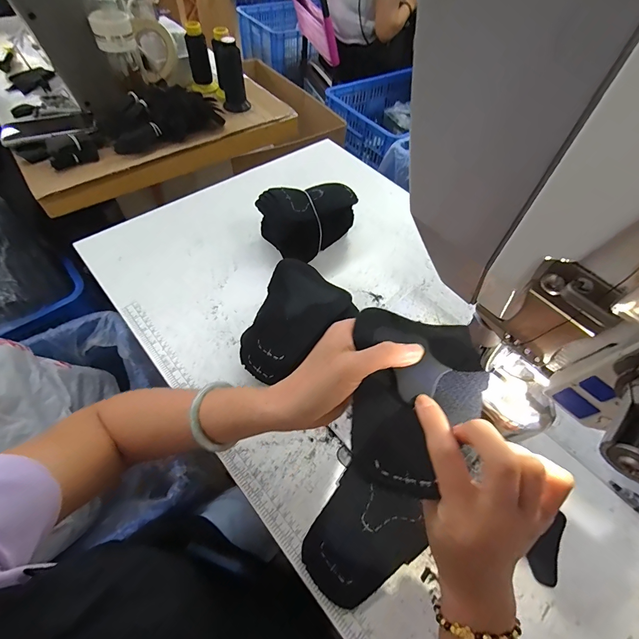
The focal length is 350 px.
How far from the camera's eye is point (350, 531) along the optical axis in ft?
1.14

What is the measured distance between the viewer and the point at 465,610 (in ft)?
0.73

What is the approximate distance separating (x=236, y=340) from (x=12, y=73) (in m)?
0.90

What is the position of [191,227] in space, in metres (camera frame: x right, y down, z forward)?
(-0.211, -0.153, 0.571)

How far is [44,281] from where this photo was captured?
66.8cm

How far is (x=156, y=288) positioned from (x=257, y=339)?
20.0 cm

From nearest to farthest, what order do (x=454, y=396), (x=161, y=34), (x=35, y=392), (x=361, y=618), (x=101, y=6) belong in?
(x=454, y=396)
(x=361, y=618)
(x=35, y=392)
(x=101, y=6)
(x=161, y=34)

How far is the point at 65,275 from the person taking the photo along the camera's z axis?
2.251 ft

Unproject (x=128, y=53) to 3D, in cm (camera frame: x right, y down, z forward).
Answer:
(-34.1, -47.5, 61.7)

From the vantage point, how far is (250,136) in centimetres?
75.1

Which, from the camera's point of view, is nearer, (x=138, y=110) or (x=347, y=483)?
(x=347, y=483)

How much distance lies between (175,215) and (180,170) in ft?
0.60

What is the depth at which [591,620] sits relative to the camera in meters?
0.32

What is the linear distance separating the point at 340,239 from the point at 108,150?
1.525ft

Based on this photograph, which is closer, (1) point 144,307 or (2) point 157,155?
(1) point 144,307

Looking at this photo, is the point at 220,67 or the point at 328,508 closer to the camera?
the point at 328,508

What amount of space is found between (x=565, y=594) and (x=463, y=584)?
0.667 ft

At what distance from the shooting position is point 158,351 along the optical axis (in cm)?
44.6

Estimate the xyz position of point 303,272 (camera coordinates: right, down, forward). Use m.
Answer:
(-0.020, -0.059, 0.432)

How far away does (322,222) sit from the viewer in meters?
0.53

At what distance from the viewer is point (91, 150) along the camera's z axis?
62.2cm

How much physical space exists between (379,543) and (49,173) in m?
0.76

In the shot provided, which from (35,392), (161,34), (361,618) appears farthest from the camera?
(161,34)
